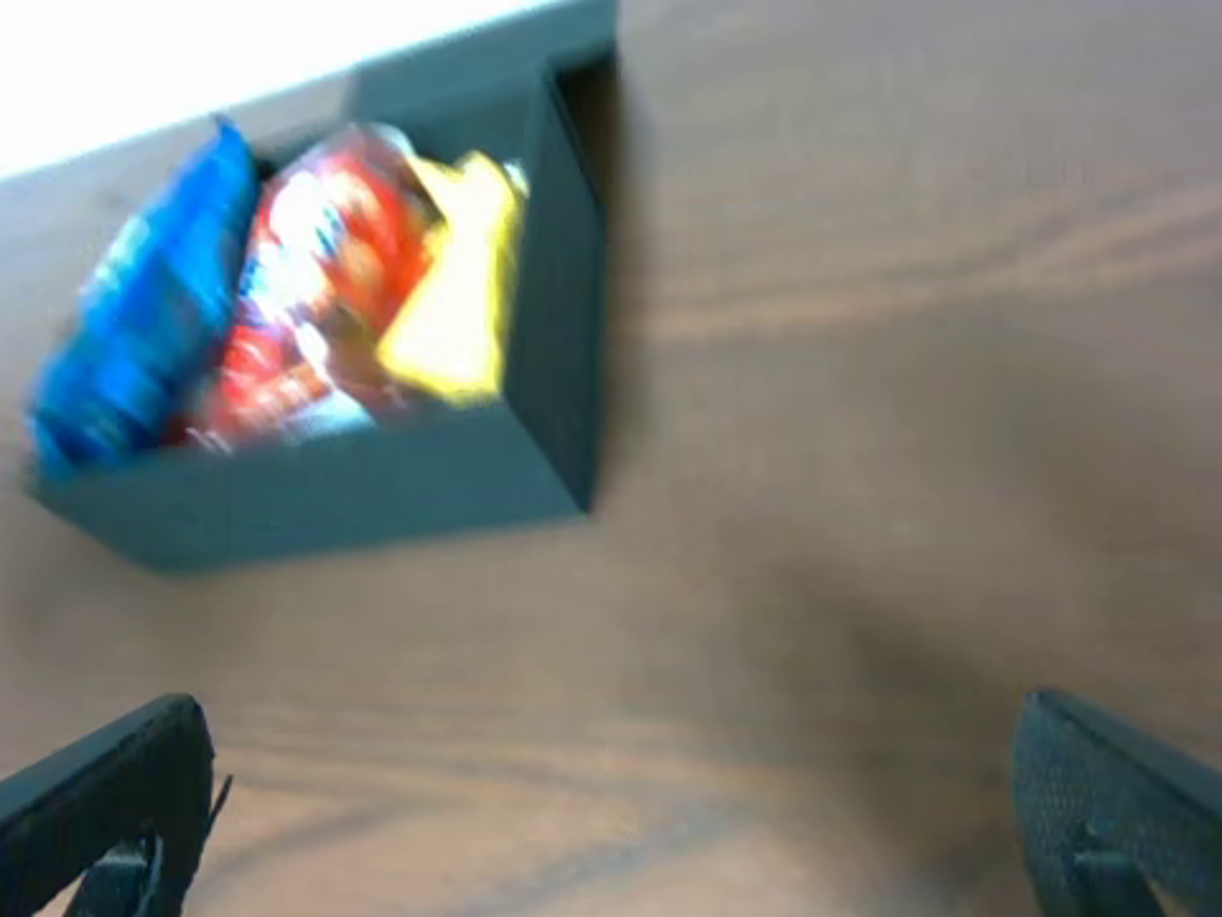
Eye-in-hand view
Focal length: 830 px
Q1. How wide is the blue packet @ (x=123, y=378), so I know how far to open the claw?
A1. 5.6 centimetres

